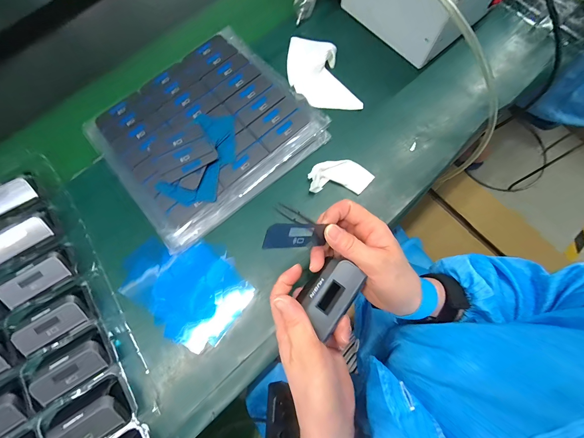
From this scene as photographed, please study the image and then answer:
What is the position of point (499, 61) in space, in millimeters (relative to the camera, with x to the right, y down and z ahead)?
(323, -245, 408)

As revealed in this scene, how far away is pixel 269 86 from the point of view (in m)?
0.372

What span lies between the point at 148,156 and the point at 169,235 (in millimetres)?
109

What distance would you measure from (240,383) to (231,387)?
1.2cm

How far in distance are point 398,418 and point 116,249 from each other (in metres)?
0.352

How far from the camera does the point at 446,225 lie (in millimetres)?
798

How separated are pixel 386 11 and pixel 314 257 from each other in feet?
1.240

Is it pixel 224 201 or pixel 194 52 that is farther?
pixel 194 52

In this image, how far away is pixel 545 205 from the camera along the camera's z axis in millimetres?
1253

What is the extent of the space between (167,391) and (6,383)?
0.559ft

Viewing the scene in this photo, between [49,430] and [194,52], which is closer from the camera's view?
[49,430]

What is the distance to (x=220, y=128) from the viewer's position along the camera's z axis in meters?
0.351

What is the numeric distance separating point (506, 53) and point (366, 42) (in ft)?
0.713

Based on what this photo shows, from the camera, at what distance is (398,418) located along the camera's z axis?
185mm

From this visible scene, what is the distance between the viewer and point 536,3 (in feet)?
1.299

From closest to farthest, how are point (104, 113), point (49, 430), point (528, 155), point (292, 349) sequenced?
point (292, 349), point (49, 430), point (104, 113), point (528, 155)

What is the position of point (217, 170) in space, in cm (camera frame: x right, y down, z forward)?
(-9.6, -6.3, 33.7)

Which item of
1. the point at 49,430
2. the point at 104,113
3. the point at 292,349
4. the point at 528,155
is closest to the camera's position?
the point at 292,349

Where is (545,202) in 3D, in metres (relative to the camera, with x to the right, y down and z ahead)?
(1.202, -0.079, 1.241)

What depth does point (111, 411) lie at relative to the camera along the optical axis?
0.268 metres

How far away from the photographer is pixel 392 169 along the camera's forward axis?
0.366m

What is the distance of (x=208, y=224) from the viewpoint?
0.328 meters
